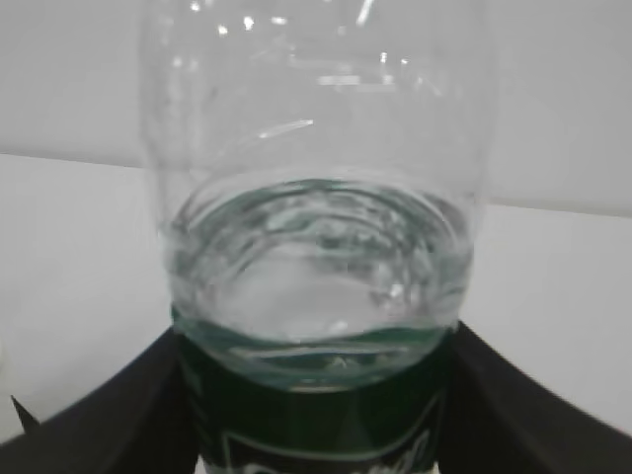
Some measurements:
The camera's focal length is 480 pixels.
What's the distance from my viewpoint to the surface at (24, 272)?

466 mm

From this vantage point, how far off is the surface at (509, 282)?

417 mm

Tell me how much more distant the surface at (138, 192) is than the surface at (489, 247).

142 mm

